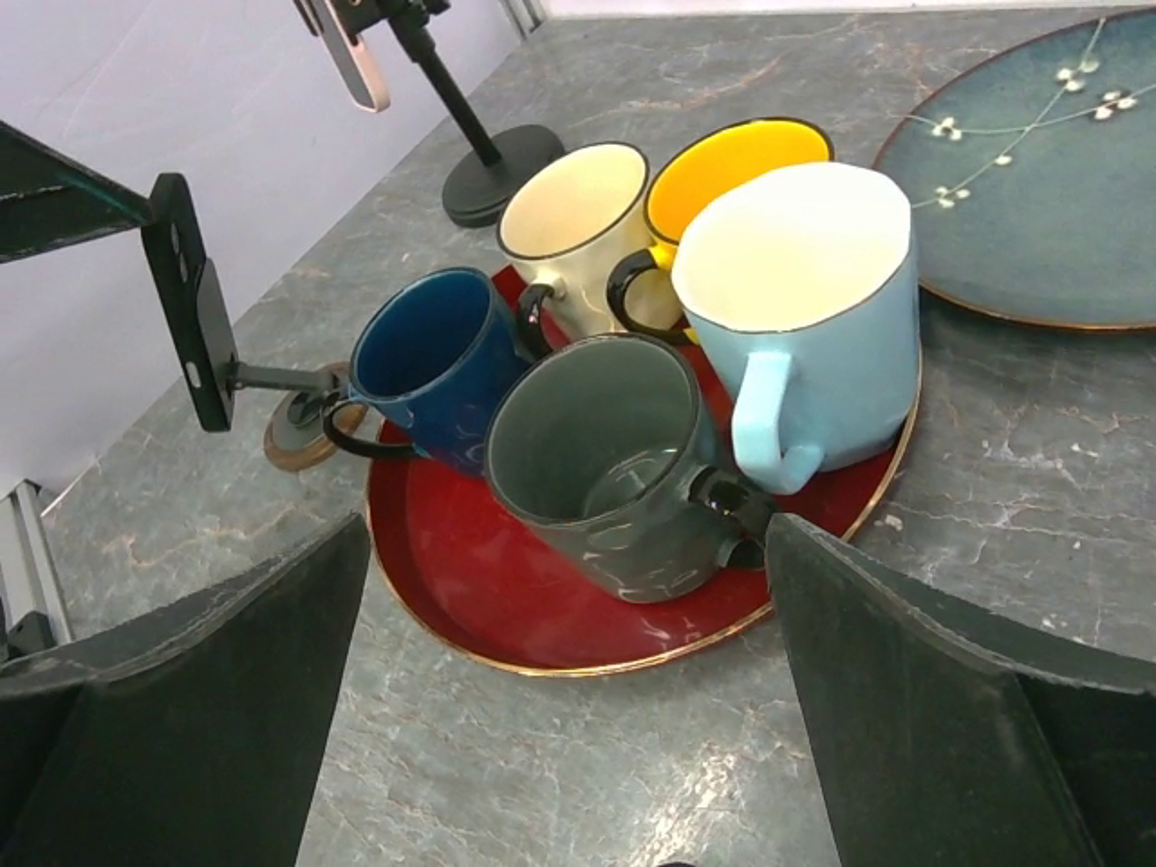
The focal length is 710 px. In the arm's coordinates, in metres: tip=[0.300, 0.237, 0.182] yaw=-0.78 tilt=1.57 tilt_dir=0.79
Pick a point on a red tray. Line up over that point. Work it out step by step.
Red tray: pixel (452, 578)
Spot straight below the gripper: (749, 750)
Gap right in the picture ≈ -0.139 m
Gap up in the picture ≈ 0.102 m
Picture right, in the arm's axes = (cos(yaw), sin(yaw)) = (cos(-0.78), sin(-0.78)) = (0.711, -0.703)
Picture up, in the arm's axes = (-sin(yaw), cos(yaw)) = (0.703, 0.711)
Move = gap right × picture right + gap up × picture up = -0.139 × (0.711, -0.703) + 0.102 × (0.703, 0.711) = (-0.027, 0.170) m
Target = tip + move = (0.300, 0.237) + (-0.027, 0.170) = (0.273, 0.407) m
Length of the move = √((-0.027)² + 0.170²) = 0.172 m
Lined up before the move (within 0.02 m)? 0.172 ≥ 0.02, so no
